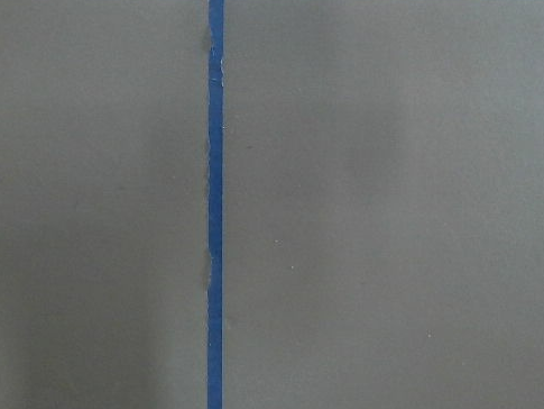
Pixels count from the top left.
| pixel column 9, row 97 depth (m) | 0.34 |
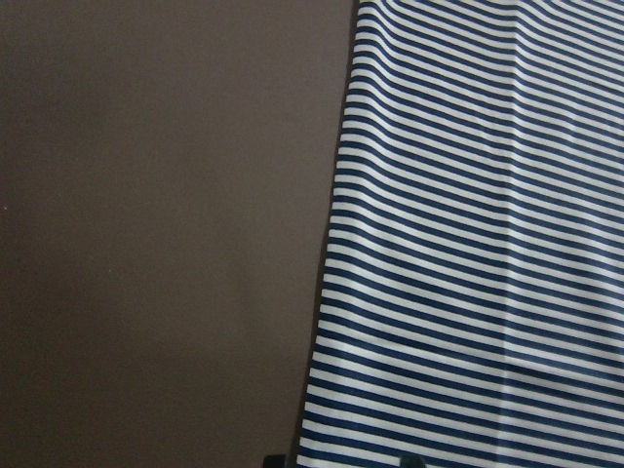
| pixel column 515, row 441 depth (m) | 0.19 |
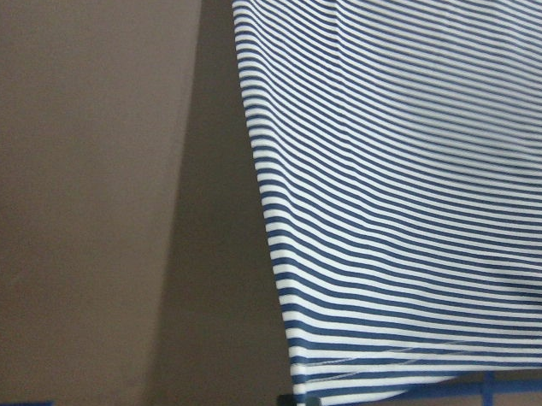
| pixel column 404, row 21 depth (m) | 0.32 |
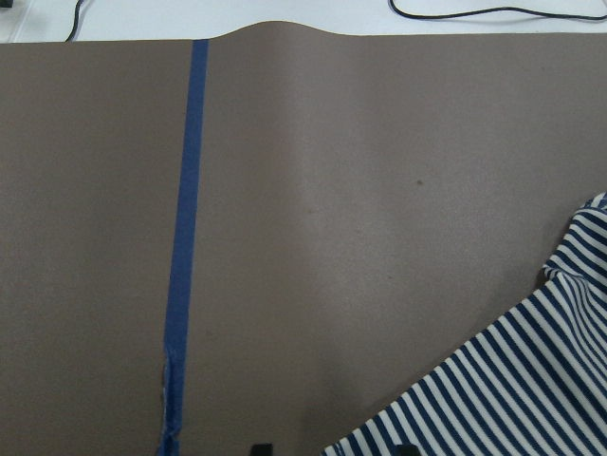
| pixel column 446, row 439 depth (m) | 0.17 |
